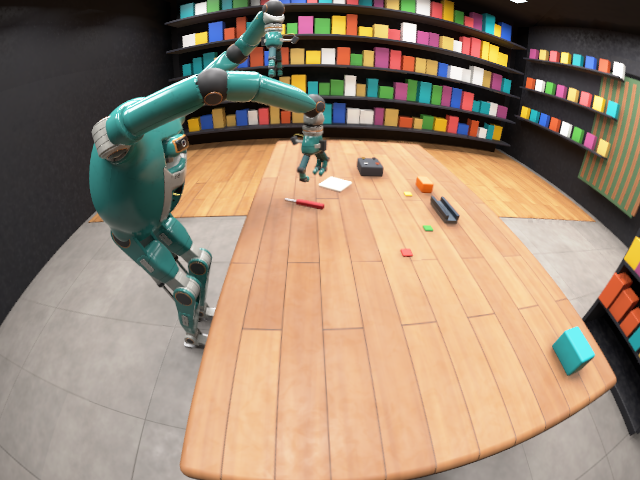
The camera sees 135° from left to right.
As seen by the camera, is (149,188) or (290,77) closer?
(149,188)

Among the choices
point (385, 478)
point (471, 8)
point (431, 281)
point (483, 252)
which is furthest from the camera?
point (471, 8)

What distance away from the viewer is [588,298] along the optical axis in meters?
1.470

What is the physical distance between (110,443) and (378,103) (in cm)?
536.0

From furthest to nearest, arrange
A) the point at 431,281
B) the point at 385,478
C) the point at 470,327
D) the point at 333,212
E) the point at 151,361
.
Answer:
the point at 151,361 → the point at 333,212 → the point at 431,281 → the point at 470,327 → the point at 385,478

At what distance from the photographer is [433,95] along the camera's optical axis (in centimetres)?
388.1

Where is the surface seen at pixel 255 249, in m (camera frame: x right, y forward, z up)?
(-0.173, 0.713, -0.025)

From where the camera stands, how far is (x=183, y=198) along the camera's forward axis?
2712mm

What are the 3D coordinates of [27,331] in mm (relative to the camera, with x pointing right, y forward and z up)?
(-2239, 1103, -700)

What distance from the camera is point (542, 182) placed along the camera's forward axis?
3.612 metres

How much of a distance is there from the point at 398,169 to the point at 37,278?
317.7 centimetres

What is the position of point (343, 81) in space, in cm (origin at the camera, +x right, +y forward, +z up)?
(37.6, 381.8, 253.6)

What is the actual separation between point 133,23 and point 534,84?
687.4cm

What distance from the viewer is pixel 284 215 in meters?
0.859

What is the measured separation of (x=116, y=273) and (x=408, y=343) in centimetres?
218.0

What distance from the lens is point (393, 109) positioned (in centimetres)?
407.8

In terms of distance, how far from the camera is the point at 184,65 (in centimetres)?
341.6

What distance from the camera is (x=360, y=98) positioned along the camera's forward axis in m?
3.828

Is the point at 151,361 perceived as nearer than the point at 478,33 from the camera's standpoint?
Yes

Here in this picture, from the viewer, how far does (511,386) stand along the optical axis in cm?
37.1

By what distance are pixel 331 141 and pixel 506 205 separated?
246.9 centimetres

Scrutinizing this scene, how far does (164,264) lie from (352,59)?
408.4 cm

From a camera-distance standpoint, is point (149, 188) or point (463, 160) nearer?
point (149, 188)
